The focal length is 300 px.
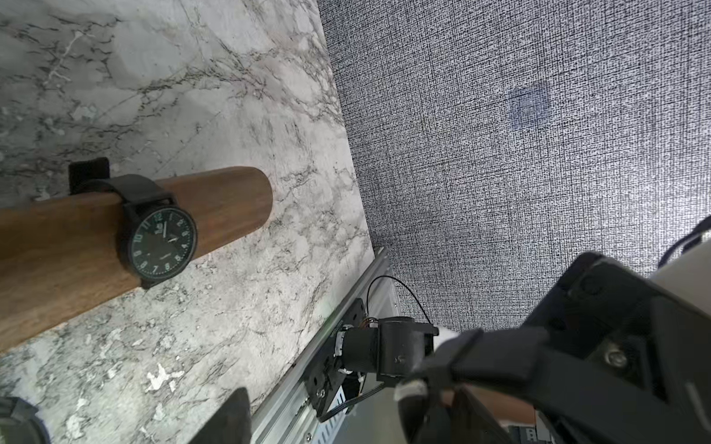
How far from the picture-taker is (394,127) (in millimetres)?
655

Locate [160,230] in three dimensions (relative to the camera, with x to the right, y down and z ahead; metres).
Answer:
(-0.102, 0.004, 0.152)

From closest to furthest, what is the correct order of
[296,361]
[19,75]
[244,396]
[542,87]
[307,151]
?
1. [244,396]
2. [19,75]
3. [296,361]
4. [307,151]
5. [542,87]

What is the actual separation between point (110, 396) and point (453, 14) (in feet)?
2.264

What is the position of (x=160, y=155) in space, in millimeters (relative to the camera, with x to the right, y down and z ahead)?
(-165, -53, 249)

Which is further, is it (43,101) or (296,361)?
(296,361)

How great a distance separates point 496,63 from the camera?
566mm

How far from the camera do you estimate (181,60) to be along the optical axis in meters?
0.280

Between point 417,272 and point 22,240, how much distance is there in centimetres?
69.4

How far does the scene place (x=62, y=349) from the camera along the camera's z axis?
0.175m

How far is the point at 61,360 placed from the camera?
0.174 metres

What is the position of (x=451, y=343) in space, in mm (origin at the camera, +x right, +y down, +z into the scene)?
(34, 41, 109)

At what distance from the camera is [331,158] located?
1.756 feet

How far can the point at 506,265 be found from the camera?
0.662 m

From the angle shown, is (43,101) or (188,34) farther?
(188,34)

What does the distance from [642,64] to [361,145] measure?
19.21 inches

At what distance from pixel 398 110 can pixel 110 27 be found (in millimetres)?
507

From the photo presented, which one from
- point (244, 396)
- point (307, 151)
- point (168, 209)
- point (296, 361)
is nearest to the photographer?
point (244, 396)

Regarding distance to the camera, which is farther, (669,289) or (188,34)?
(188,34)

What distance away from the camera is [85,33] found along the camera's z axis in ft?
0.690

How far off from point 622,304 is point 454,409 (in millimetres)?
82

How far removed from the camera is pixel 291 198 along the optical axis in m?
0.411

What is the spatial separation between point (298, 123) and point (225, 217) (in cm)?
28.4
